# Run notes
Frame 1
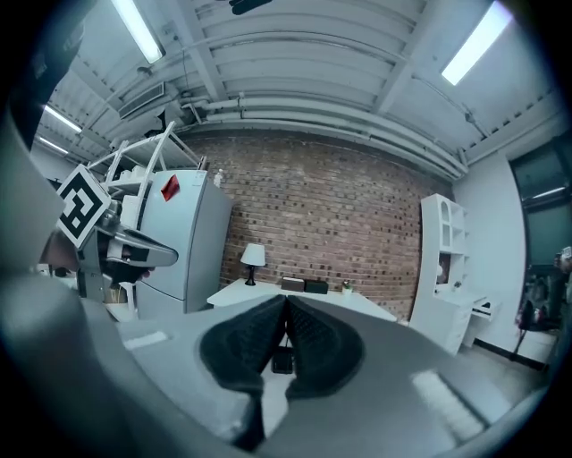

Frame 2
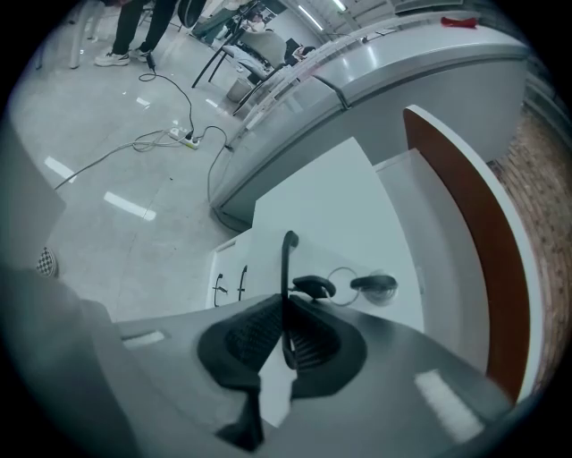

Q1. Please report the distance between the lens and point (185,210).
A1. 0.54 metres.

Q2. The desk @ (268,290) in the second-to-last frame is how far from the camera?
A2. 1.09 metres.

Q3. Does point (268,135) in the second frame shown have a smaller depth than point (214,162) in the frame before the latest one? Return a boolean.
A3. True

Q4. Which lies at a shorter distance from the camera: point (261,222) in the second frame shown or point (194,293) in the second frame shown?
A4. Point (261,222) in the second frame shown.

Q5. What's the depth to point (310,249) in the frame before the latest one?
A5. 1.34 metres.

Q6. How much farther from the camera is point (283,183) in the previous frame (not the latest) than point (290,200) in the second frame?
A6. 1.28 metres.

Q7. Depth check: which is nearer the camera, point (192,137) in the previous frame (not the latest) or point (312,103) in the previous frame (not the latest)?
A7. Point (312,103) in the previous frame (not the latest).

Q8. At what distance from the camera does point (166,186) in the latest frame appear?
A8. 0.50 metres.

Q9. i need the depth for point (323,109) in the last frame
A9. 0.25 metres.

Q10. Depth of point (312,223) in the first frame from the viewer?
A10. 1.37 metres.

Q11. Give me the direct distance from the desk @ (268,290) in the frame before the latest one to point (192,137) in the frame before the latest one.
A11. 2.40 metres.

